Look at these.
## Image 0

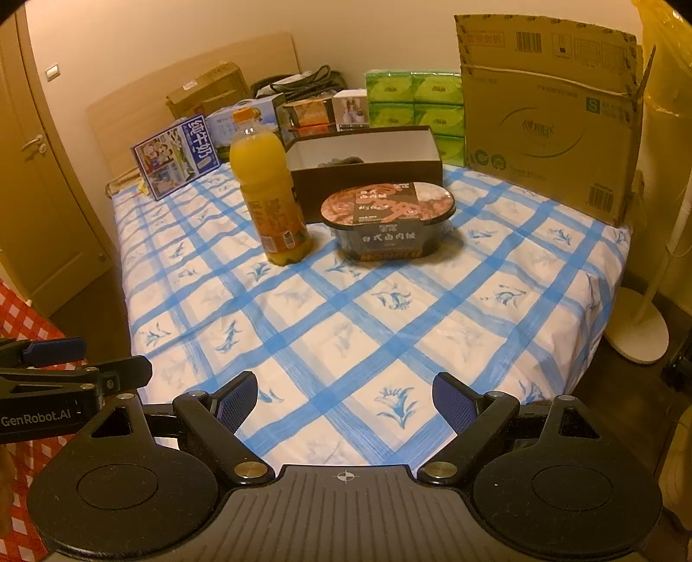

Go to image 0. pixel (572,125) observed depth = 43.5 centimetres
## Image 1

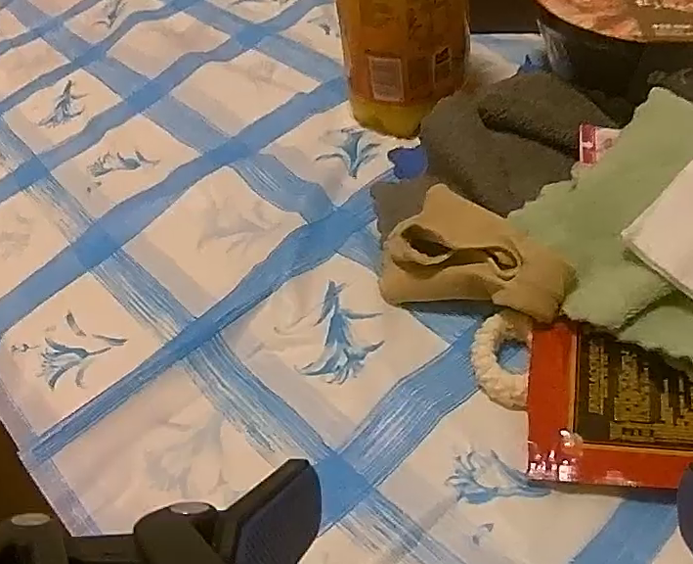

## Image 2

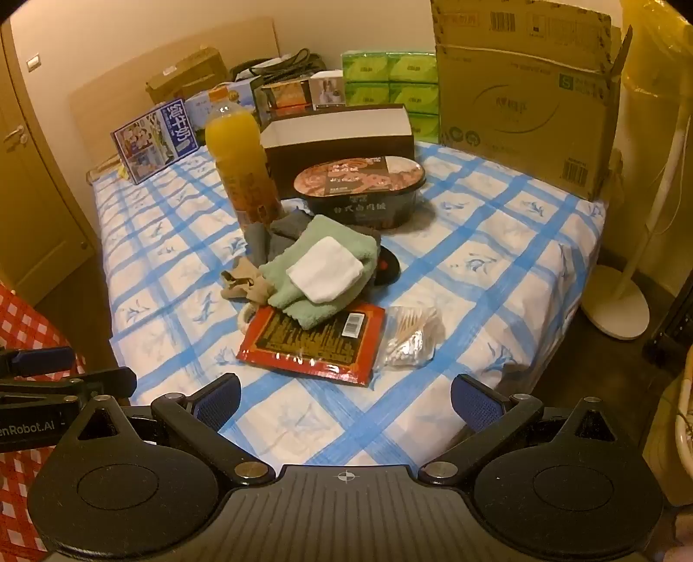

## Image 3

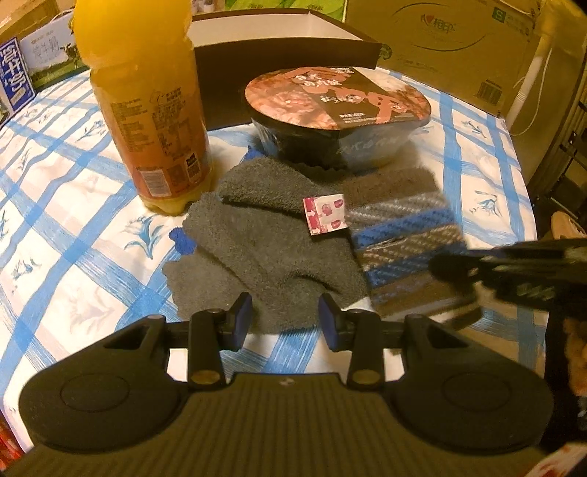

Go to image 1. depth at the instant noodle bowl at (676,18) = 39.3 centimetres
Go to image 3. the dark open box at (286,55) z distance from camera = 27.1 centimetres
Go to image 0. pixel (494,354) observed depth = 35.6 centimetres
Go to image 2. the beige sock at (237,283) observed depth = 43.6 centimetres
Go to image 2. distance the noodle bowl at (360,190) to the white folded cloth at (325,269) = 14.9 centimetres
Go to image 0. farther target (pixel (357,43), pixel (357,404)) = Pixel (357,43)
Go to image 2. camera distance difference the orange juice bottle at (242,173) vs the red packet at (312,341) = 10.1 centimetres
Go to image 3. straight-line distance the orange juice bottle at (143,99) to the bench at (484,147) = 49.6 centimetres
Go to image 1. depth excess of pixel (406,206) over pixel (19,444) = 6.8 centimetres
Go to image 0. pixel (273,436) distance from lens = 32.9 centimetres
